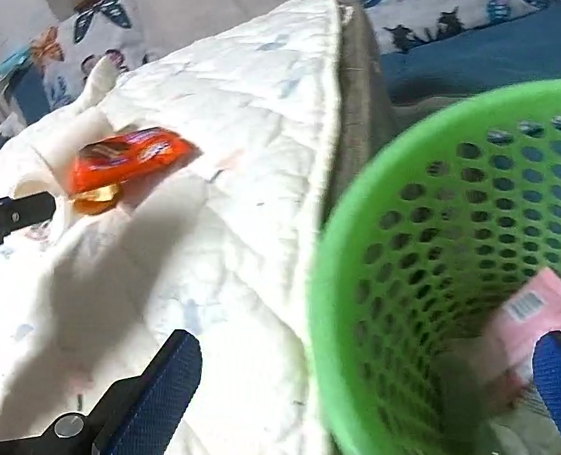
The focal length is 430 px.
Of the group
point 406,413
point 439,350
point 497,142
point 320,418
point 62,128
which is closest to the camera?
point 320,418

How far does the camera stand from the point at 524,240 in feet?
0.99

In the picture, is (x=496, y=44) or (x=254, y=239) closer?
(x=254, y=239)

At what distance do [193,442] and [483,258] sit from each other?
0.25 m

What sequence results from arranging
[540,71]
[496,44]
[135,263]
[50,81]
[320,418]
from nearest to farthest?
[320,418]
[135,263]
[540,71]
[496,44]
[50,81]

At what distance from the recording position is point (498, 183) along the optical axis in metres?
0.26

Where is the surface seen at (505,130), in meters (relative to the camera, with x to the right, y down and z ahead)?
(0.135, -0.060, 0.235)

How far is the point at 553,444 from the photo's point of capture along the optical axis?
215 millimetres

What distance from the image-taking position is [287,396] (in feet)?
0.57

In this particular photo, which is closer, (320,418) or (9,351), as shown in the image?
(320,418)

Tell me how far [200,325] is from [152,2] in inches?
48.91

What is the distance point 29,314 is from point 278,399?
9.81 inches

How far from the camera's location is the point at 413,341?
0.908 feet

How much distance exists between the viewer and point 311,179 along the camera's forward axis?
0.875 ft

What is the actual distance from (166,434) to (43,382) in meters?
0.21

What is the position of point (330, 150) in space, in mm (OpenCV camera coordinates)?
(32, -51, 281)

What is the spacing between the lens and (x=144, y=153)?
35.7 cm

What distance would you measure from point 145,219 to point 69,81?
128.6cm

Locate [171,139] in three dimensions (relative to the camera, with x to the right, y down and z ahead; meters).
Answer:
(-0.098, -0.076, 0.372)

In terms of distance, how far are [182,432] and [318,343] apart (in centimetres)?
8.0

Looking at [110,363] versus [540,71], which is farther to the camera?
[540,71]

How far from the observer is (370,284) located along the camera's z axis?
0.22m

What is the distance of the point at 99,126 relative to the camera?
408 millimetres
